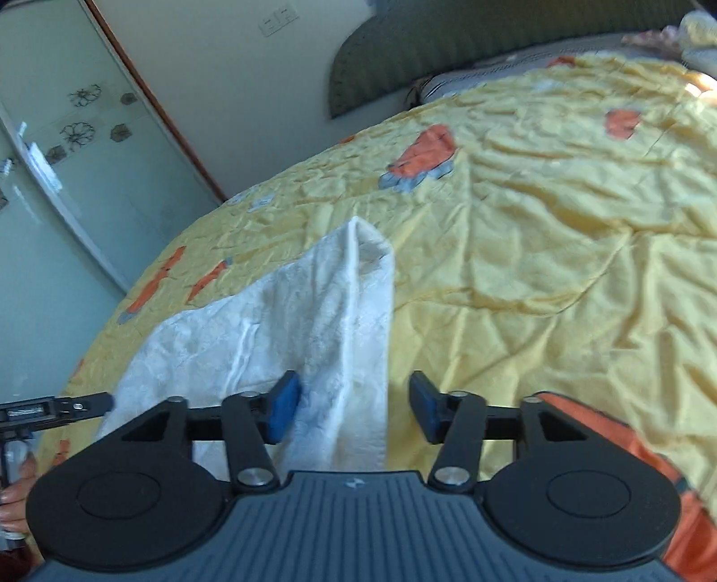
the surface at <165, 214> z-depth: 130.0 centimeters
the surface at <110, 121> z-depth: 105.1 centimeters
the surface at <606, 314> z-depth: 13.8 centimeters
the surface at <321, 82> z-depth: 122.3 centimeters
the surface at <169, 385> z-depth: 22.1 centimeters
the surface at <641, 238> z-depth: 15.0 centimeters
